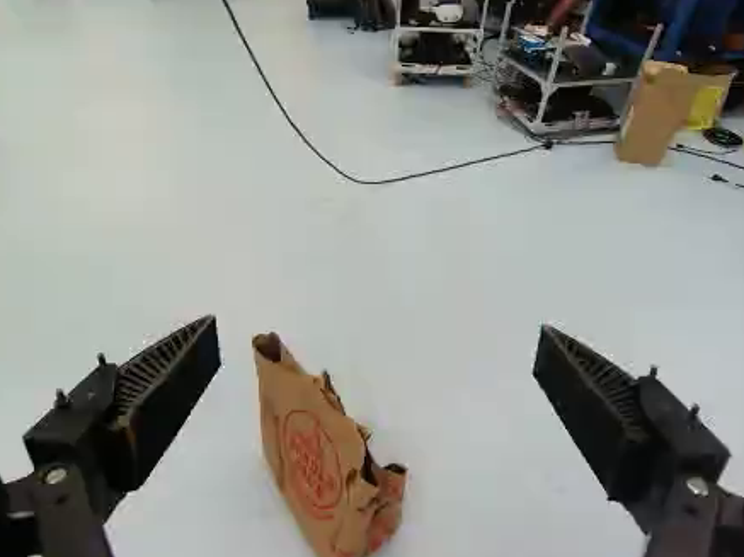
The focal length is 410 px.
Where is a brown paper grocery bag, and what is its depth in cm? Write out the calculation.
Pixel: (320, 462)
Opposite edges: (259, 335), (378, 547)
Apparent span = √((378 − 259)² + (547 − 335)²) = 243 px
True span ≈ 47.7 cm
Distance = focal length × true span / apparent span = 410 × 47.7 / 243 = 80.5 cm
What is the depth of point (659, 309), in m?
1.34
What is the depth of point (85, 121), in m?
2.32
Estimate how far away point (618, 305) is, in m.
1.35
